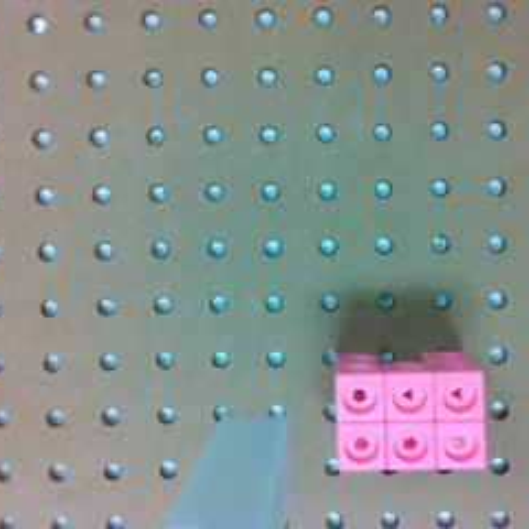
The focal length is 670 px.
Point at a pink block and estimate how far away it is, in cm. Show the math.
Pixel: (360, 439)
Endpoints: (338, 447), (384, 447)
Apparent size = 384 - 338 = 46 px
Real size ≈ 1.8 cm
Depth = focal length · real size / apparent size = 670 · 1.8 / 46 = 26.2 cm
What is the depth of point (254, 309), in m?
0.305
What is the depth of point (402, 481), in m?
0.309
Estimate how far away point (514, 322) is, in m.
0.304
